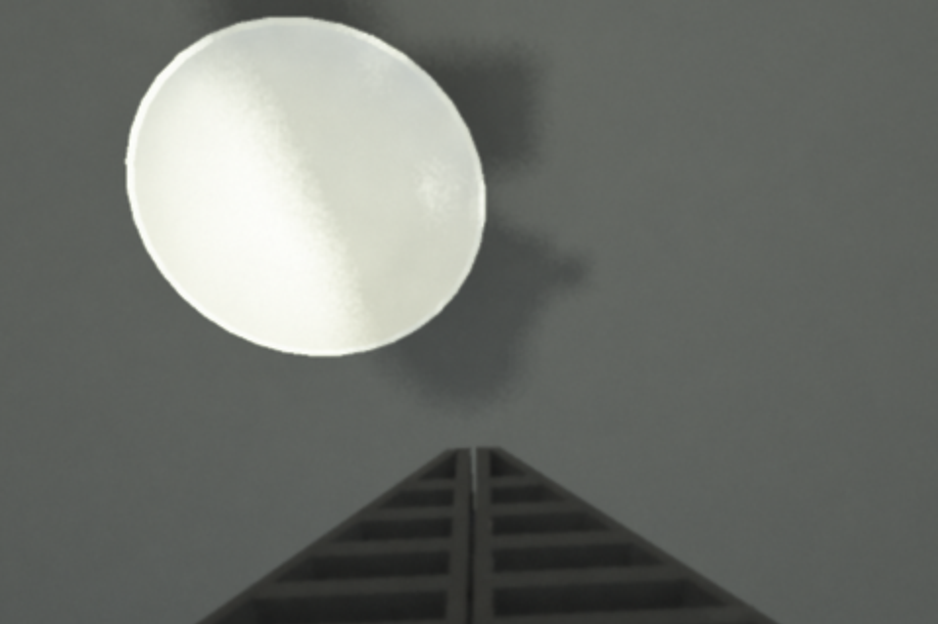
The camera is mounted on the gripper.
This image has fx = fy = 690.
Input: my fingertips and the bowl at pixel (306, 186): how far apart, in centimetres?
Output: roughly 29.2 cm
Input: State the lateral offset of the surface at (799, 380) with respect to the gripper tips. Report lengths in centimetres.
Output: 20.5 cm to the right, more or less.
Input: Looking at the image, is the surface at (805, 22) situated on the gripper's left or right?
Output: Right.
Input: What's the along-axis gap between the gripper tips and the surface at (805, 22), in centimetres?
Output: It's 28.1 cm.
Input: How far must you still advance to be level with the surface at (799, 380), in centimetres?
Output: Roughly 28.3 cm.
